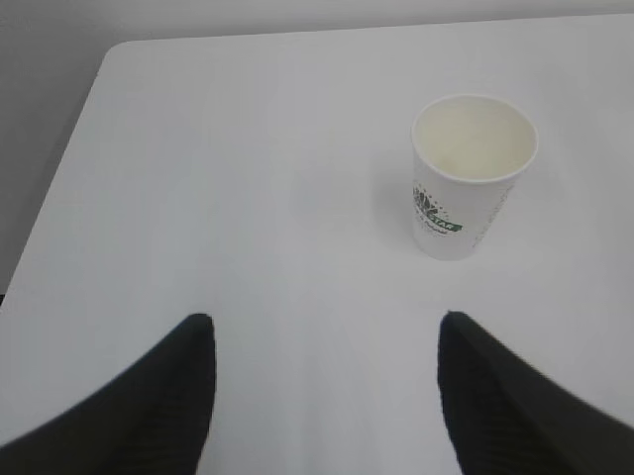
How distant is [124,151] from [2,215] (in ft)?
1.891

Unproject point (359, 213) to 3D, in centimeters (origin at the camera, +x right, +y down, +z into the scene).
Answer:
(3.8, -0.7, 44.3)

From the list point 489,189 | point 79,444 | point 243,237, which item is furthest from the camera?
point 243,237

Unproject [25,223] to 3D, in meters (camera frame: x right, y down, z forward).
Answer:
(-0.562, 0.003, 0.948)

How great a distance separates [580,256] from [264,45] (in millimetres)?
430

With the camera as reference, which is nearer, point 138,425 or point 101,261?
point 138,425

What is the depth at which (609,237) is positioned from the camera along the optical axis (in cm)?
41.4

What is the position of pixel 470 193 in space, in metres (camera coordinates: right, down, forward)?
(0.102, -0.019, 0.324)

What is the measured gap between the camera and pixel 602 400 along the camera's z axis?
0.333m

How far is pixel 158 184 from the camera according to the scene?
47.5 centimetres

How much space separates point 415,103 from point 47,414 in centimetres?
43.8

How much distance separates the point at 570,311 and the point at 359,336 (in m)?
0.162

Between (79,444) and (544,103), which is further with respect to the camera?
(544,103)

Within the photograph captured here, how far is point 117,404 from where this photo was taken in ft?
0.258

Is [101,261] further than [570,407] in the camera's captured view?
Yes

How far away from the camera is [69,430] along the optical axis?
7.2 centimetres

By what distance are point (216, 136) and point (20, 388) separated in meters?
0.285

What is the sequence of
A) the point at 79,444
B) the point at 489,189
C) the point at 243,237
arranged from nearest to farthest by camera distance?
the point at 79,444 → the point at 489,189 → the point at 243,237

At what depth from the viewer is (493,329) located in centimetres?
36.9

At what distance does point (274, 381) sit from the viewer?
13.88 inches

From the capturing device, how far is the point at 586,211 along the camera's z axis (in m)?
0.431

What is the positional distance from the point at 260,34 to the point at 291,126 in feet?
0.597

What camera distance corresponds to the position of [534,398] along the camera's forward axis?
0.079 metres
